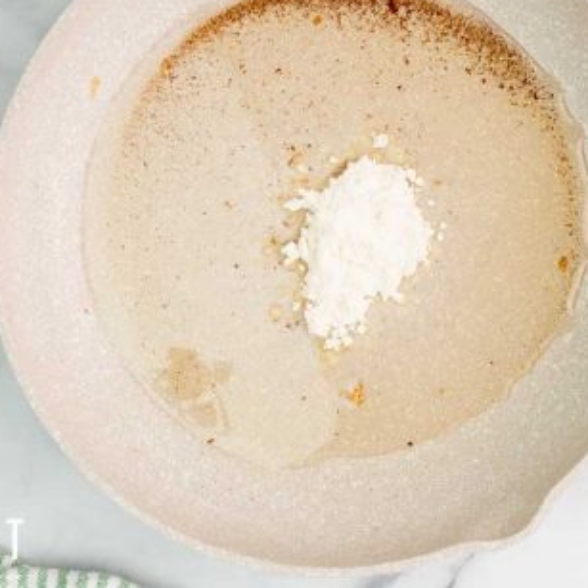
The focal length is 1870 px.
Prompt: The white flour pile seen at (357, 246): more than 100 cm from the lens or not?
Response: no

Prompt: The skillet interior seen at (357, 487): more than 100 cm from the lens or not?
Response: no

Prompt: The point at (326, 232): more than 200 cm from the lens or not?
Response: no

